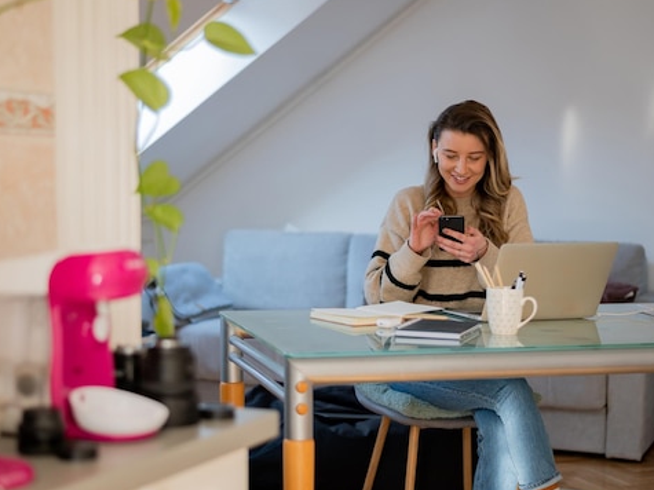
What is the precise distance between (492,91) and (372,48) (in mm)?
637

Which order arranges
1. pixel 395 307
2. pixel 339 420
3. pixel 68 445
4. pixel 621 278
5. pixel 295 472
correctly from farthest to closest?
pixel 621 278, pixel 339 420, pixel 395 307, pixel 295 472, pixel 68 445

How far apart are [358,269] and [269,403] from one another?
1302 mm

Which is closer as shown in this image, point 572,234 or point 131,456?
point 131,456

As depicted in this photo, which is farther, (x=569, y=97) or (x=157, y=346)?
(x=569, y=97)

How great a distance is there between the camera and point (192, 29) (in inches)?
197

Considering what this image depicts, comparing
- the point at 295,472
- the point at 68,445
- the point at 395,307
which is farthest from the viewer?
the point at 395,307

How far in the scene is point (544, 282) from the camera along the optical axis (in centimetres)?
255

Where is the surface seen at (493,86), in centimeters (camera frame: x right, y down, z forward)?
(77, -74, 535)

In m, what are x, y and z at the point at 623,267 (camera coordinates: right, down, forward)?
(1.22, 0.09, 4.79)

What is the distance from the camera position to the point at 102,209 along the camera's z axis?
62.3 inches

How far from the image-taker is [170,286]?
471 centimetres

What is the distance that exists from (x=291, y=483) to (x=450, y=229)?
101cm

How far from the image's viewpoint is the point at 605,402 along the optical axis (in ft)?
13.3

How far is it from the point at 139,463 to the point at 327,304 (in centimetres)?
371

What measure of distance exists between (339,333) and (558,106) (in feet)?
10.4

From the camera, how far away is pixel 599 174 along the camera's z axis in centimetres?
513

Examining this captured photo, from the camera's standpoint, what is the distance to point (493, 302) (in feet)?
7.75

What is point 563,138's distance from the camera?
521cm

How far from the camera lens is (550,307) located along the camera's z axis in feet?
8.52

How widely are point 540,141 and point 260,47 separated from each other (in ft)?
4.38

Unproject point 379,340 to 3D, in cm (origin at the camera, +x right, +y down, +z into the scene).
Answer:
(10, 18, 221)

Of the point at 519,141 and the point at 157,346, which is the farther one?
the point at 519,141
